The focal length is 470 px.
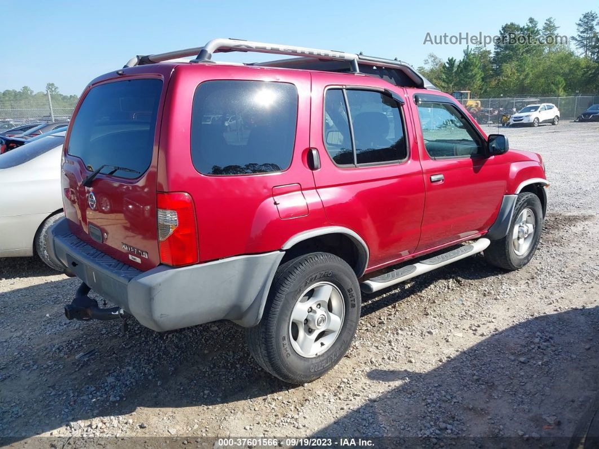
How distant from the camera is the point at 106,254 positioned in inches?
127

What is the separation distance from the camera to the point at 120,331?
409 cm

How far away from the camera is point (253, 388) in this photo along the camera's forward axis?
3.27 m

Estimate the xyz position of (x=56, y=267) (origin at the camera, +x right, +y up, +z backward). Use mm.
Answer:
(-2034, -359, -3965)

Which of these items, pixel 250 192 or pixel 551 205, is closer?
pixel 250 192

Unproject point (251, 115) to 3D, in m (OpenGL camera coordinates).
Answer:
(-0.30, 0.67, -2.92)

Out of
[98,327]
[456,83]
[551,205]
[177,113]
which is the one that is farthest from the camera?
[456,83]

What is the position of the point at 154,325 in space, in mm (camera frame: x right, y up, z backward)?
(-813, -564, -2658)

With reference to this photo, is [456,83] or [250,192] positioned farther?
[456,83]

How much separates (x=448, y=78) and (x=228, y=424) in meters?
69.4

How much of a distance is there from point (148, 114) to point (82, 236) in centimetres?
126

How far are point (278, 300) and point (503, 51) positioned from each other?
81686 mm

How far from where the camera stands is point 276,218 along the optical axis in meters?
2.91

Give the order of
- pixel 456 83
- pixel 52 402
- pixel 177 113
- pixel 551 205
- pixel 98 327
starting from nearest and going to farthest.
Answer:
pixel 177 113, pixel 52 402, pixel 98 327, pixel 551 205, pixel 456 83

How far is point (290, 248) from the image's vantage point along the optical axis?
3.21 meters

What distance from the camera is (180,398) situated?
319 cm

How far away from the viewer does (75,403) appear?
313 centimetres

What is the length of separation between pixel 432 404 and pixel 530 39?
265ft

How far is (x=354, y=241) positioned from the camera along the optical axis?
346 cm

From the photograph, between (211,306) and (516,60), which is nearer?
(211,306)

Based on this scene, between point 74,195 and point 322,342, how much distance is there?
2.12 meters

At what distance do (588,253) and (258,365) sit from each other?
14.7 ft

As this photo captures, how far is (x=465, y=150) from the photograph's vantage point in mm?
4406
